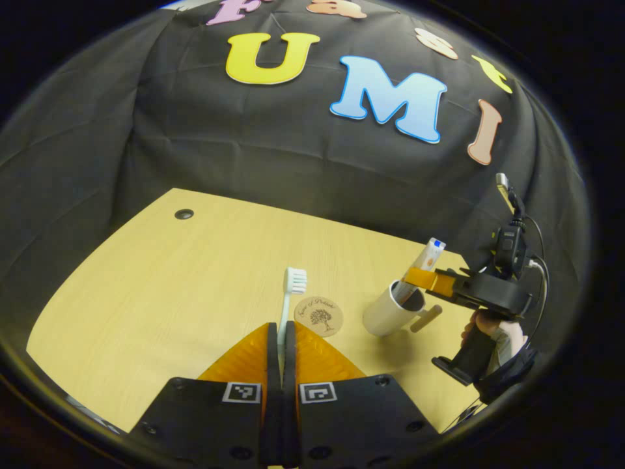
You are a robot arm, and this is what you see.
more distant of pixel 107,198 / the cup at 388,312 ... pixel 107,198
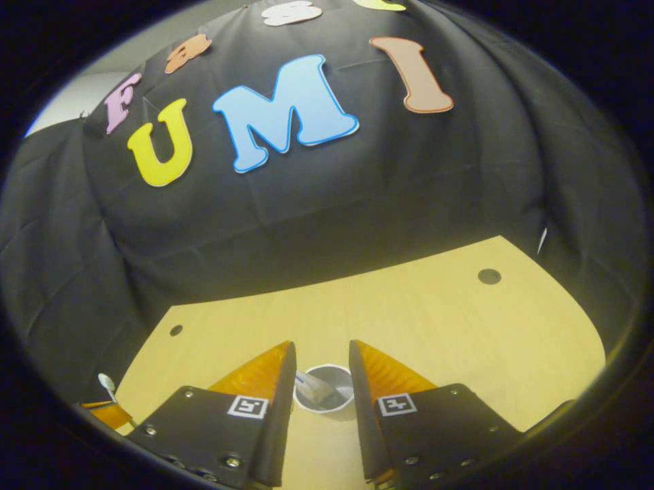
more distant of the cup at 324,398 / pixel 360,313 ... pixel 360,313
